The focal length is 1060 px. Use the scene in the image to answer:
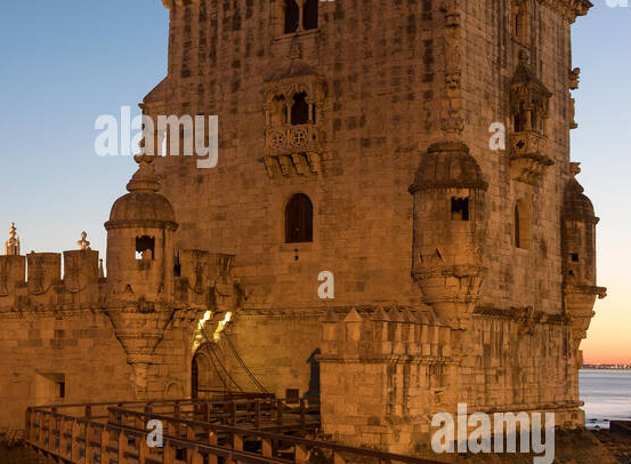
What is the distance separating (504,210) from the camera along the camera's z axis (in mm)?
30591

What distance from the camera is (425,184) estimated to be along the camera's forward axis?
26.7m

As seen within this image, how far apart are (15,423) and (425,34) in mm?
15253

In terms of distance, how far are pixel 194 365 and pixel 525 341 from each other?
9593 mm

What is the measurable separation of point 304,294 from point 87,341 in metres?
5.96

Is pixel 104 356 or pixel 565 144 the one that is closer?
pixel 104 356

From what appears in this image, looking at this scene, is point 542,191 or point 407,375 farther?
point 542,191

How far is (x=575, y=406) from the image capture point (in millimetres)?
35818

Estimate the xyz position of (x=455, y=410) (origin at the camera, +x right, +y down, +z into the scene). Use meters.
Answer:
(3.35, 4.33, 26.90)

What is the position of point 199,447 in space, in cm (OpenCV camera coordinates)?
(-159, 293, 1456)

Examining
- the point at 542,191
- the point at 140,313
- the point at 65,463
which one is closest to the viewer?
the point at 65,463

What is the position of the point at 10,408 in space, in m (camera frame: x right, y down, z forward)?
(-8.47, 4.95, 29.07)

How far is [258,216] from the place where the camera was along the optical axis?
3013 cm

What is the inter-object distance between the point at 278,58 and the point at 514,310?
9585 mm

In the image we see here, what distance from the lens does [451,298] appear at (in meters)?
26.8

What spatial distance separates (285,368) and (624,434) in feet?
103

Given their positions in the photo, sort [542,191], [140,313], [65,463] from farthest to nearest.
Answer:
[542,191] > [140,313] > [65,463]

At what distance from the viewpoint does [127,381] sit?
2717 cm

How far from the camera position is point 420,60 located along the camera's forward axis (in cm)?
2822

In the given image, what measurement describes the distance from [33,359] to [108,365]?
8.87ft

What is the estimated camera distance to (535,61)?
33.4m

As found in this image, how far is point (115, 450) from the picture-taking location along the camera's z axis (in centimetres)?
1939
